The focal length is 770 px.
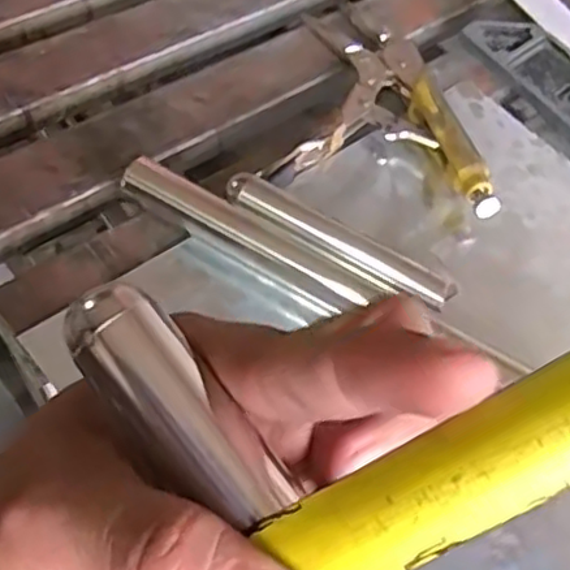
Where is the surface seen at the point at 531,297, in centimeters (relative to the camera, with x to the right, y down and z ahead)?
(13.8, 0.7, 44.0)

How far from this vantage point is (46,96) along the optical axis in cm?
46.1

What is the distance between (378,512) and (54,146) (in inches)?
13.22

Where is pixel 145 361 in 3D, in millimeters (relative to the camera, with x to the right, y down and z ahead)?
(-34, 18, 186)

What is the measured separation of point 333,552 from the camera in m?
0.16

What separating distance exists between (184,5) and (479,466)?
45.5 cm

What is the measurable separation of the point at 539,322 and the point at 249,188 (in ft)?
0.58

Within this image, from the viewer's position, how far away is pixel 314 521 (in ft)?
0.54

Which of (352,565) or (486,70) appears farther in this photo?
(486,70)

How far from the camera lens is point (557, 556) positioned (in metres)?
0.35

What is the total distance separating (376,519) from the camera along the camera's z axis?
157 mm

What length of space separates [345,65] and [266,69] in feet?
0.19

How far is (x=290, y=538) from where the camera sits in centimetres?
16.5

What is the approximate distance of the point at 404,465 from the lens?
0.15 metres

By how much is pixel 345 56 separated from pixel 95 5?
0.18m

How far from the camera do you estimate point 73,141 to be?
1.427 ft

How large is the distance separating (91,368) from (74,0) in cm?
40.6

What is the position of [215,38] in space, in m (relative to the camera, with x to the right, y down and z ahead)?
(-0.048, -0.170, 0.524)

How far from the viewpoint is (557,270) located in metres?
0.44
